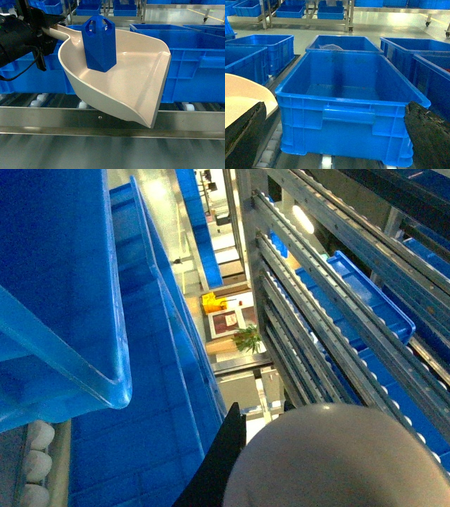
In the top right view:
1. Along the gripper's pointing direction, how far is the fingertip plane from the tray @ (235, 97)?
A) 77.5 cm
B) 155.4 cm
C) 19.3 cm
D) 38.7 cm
C) 19.3 cm
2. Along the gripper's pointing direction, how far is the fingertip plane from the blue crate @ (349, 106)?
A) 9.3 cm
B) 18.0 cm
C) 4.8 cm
B) 18.0 cm
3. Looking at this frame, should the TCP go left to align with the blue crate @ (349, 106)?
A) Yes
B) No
B) No
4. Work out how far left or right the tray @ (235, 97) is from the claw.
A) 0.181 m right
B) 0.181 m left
B) 0.181 m left
